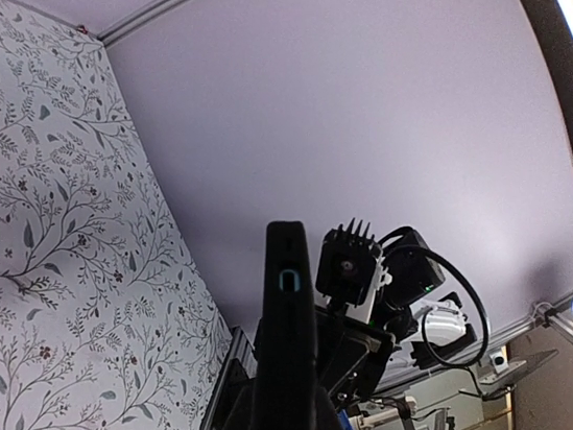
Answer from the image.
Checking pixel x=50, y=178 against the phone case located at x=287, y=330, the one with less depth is the phone case located at x=287, y=330.
